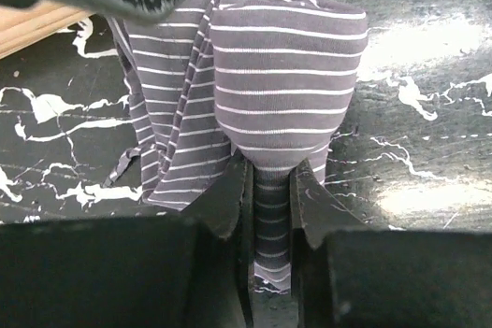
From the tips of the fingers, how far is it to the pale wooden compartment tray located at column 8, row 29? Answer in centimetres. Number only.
12.7
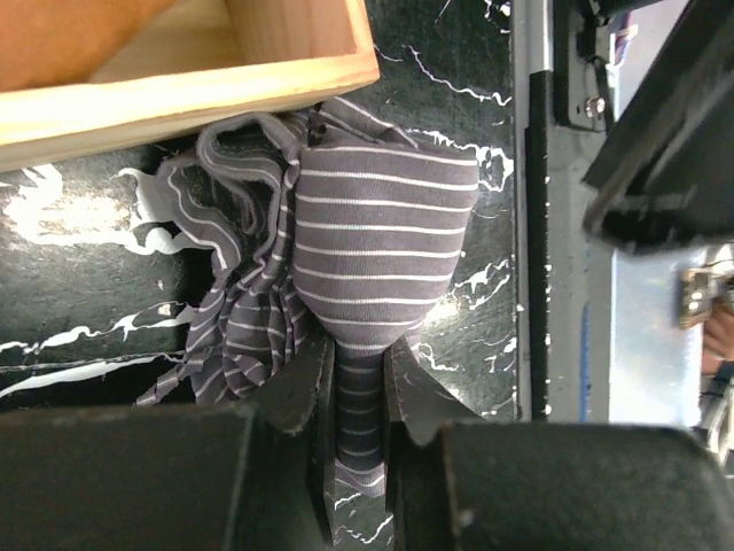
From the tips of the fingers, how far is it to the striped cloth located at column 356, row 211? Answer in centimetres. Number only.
5.5
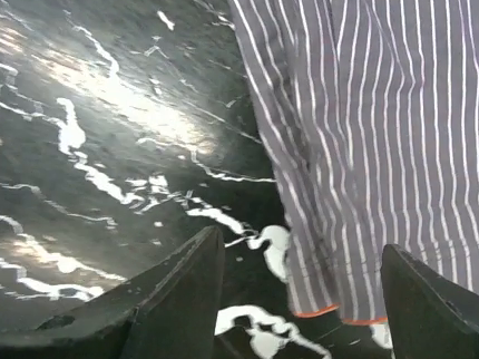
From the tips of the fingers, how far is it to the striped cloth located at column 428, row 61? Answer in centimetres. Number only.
11.2
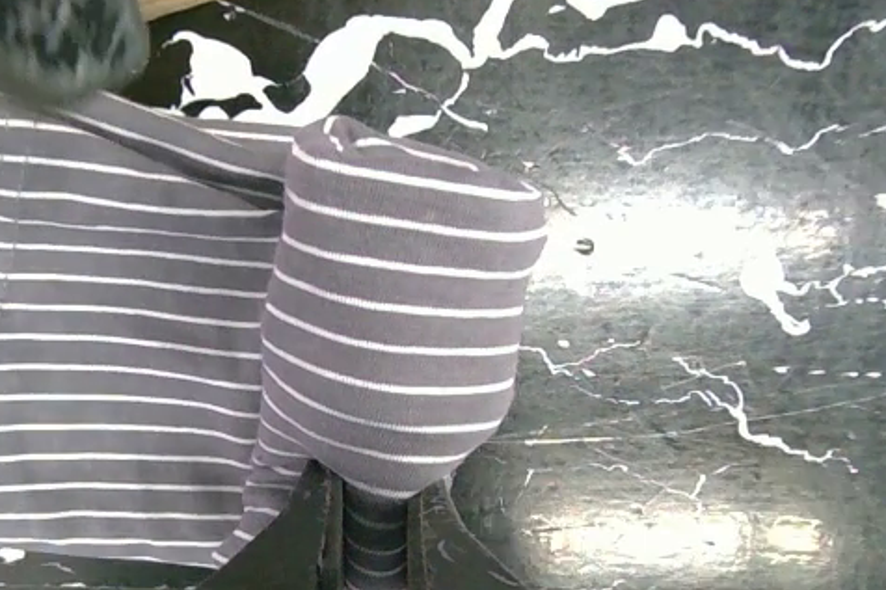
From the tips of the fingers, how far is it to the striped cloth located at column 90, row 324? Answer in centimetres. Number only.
6.9
